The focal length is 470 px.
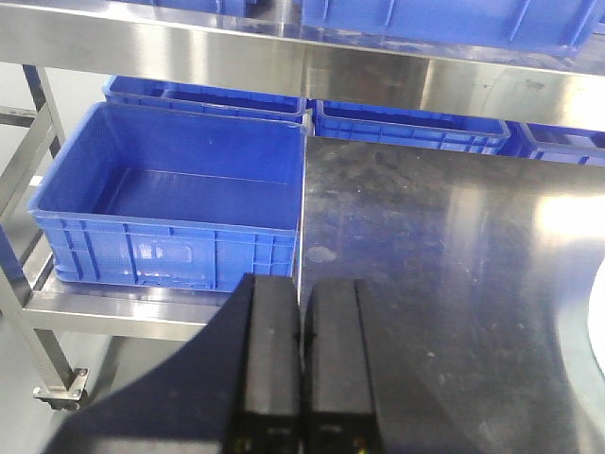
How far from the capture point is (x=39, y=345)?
3.414 ft

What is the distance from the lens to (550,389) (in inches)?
12.52

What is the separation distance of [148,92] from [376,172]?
0.815 m

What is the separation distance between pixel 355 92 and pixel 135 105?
0.664 meters

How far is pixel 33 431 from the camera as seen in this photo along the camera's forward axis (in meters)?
1.235

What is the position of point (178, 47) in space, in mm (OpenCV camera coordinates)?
(-111, -151, 445)

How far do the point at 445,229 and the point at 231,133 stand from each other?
0.674 metres

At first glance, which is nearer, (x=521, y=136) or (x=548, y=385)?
(x=548, y=385)

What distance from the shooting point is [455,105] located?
47.9 centimetres

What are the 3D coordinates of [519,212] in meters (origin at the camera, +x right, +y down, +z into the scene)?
(0.220, 0.007, 0.455)

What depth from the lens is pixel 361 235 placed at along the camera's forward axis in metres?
0.410

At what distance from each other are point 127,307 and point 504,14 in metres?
0.743

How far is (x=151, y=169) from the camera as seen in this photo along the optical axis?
109.8 cm

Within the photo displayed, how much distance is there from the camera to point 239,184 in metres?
1.087

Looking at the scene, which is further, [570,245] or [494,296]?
[570,245]

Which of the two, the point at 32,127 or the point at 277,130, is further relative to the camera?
the point at 32,127

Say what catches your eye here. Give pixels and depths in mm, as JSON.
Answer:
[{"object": "blue crate", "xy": [171, 189], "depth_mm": 1054}]

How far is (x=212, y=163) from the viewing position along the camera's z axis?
1072mm
